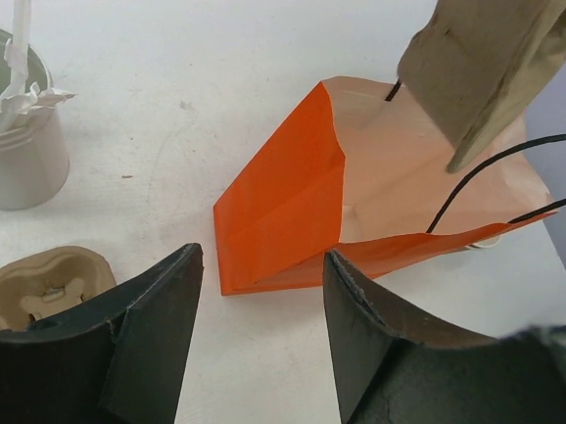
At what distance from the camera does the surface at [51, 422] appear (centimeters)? ~5.7 cm
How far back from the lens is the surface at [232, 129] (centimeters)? ~52.4 cm
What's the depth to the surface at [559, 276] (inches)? ~27.1 in
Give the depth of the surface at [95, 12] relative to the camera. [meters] ~0.499 m
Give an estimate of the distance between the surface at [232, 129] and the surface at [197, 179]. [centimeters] ~9.3 cm
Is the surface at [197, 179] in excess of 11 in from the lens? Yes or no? Yes
